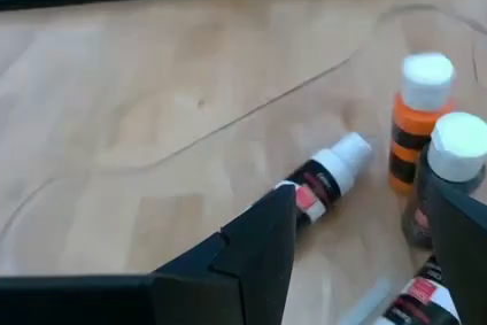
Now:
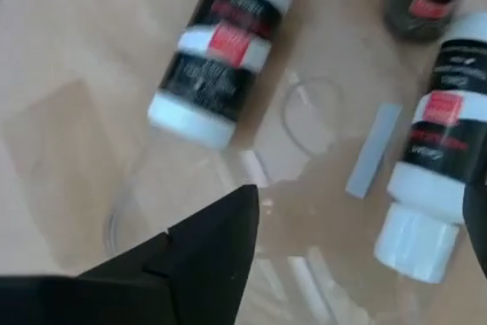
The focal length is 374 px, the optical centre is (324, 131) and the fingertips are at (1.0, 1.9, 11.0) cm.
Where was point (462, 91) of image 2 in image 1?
[438, 283]
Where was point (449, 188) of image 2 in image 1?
out of view
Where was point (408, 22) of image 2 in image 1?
[413, 228]
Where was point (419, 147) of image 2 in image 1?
[398, 310]
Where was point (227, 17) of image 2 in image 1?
[309, 183]
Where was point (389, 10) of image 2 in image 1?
[406, 219]
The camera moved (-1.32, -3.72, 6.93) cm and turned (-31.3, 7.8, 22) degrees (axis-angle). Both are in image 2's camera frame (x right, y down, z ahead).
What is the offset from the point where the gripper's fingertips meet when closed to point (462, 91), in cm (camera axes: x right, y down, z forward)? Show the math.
Same point in image 1: (438, 283)
Lens distortion: small
With the camera's turn undone = (438, 283) rotated by (31.3, -7.8, -22) degrees = (388, 33)
Shift in x = 388 - 462 = -74 px
Pixels from centre = 388 - 324 = 64 px
Depth = (focal length * move right - pixels from centre * move ahead) / shift = (374 * (-1.32) - 64 * 6.93) / (-74) = (-493.68 - 443.52) / (-74) = -937.2 / (-74) = 12.7 cm
Right of the camera = (x - centre x) * depth / focal length = (462 - 324) * 12.7 / 374 = 4.7 cm
Down from the camera = (y - centre y) * depth / focal length = (91 - 131) * 12.7 / 374 = -1.4 cm
From the fingertips = (right, down, depth) - fingertips = (4.7, -1.4, 12.7) - (1.0, 1.9, 11.0) = (3.7, -3.3, 1.7) cm
Between the fingers? no
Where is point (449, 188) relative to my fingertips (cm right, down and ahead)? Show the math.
Same point in image 1: out of view, so can't triangulate
Estimated depth: about 12.5 cm
Right of the camera = (x - centre x) * depth / focal length = (449 - 324) * 12.5 / 374 = 4.2 cm
Down from the camera = (y - centre y) * depth / focal length = (188 - 131) * 12.5 / 374 = 1.9 cm
From the fingertips = (right, down, depth) - fingertips = (4.2, 1.9, 12.5) - (1.0, 1.9, 11.0) = (3.2, 0.0, 1.5) cm
Between the fingers? maybe
